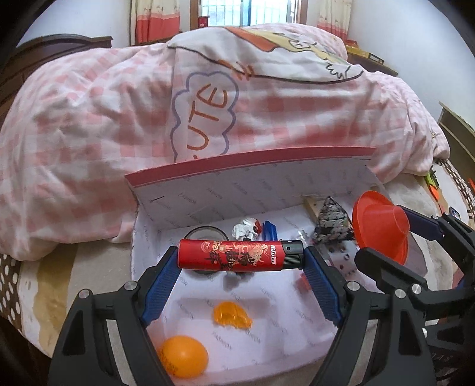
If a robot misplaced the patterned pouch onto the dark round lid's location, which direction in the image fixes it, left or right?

right

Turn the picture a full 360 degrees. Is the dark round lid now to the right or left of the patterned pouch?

left

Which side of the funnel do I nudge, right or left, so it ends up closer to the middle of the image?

right

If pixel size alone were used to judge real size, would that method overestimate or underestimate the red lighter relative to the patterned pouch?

overestimate

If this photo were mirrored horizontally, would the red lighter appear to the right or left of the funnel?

right

